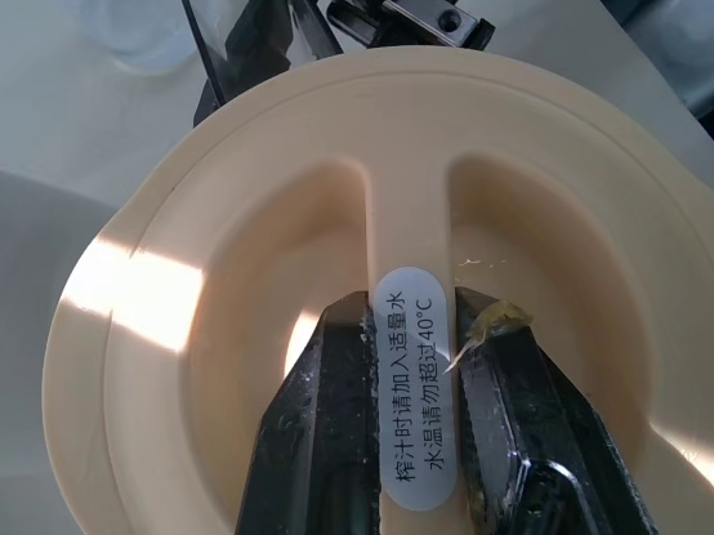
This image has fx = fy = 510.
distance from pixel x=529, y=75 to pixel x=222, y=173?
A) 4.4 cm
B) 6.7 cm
B)
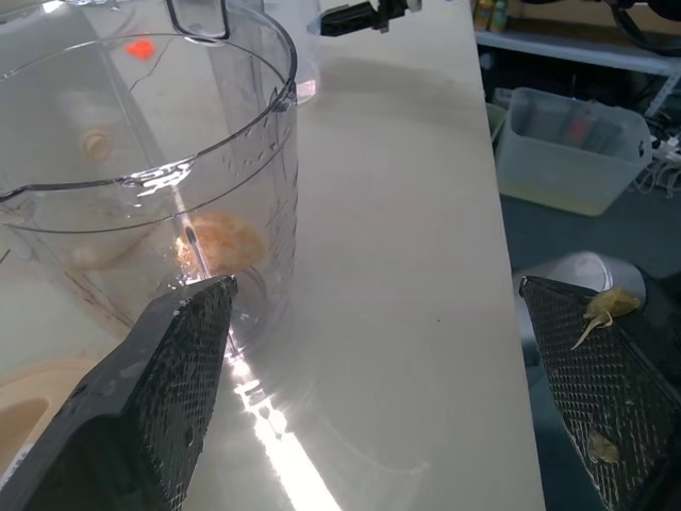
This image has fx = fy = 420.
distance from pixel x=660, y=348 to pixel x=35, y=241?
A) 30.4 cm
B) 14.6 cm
B)
